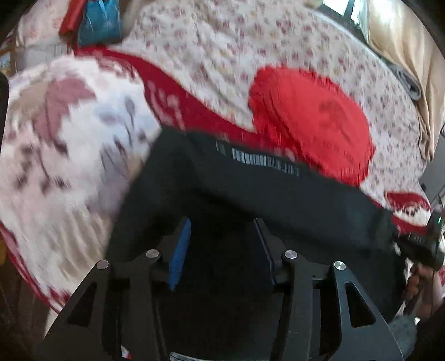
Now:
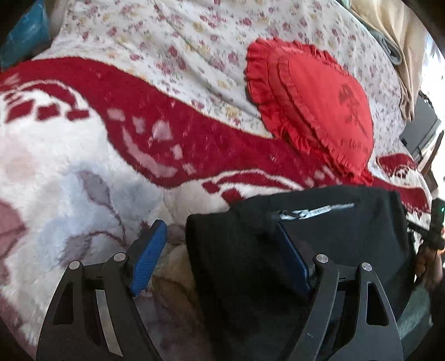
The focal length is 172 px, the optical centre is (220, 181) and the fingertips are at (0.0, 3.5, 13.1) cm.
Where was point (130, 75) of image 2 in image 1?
[170, 76]
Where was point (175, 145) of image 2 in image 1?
[178, 112]
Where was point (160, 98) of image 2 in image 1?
[180, 90]
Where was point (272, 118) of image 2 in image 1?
[260, 120]
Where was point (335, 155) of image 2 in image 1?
[306, 149]
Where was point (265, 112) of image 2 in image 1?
[256, 116]
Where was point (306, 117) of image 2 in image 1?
[282, 118]
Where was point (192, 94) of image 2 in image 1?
[206, 95]
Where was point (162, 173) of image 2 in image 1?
[165, 122]
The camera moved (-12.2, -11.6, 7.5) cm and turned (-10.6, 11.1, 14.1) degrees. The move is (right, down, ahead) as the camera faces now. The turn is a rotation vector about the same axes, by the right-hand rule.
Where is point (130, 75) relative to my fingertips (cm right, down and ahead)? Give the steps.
Match in image 1: (170, 76)
Lens distortion: too large to triangulate
Depth by eye ≈ 16.9 cm
Right of the camera ≈ -11.7 cm
Down from the camera ≈ -13.9 cm
Offset = (right, down, depth) − fingertips = (-11.7, -13.9, 16.9) − (0.0, 3.5, 13.1) = (-11.7, -17.4, 3.8) cm
Is that point where the fingertips would close? no
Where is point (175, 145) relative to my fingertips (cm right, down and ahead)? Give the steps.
Match in image 1: (178, 112)
Lens distortion: too large to triangulate
Depth by eye ≈ 18.5 cm
Right of the camera ≈ -5.0 cm
Down from the camera ≈ -4.0 cm
Offset = (right, down, depth) − fingertips = (-5.0, -4.0, 18.5) − (0.0, 3.5, 13.1) = (-5.0, -7.5, 5.4) cm
Is that point where the fingertips would close? no
